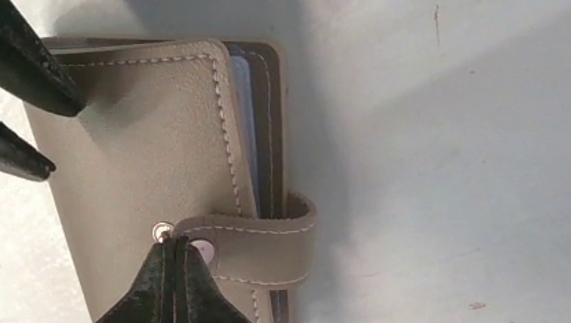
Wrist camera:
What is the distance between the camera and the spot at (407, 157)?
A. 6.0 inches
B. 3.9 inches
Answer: A. 6.0 inches
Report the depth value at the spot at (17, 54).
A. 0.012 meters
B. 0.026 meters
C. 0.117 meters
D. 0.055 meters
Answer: C. 0.117 meters
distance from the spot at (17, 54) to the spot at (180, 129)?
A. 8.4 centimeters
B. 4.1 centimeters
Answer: B. 4.1 centimeters
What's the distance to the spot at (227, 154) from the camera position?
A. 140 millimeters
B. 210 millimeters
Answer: A. 140 millimeters
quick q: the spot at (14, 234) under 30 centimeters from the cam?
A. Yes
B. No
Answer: A. Yes
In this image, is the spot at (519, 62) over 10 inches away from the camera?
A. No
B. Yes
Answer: A. No
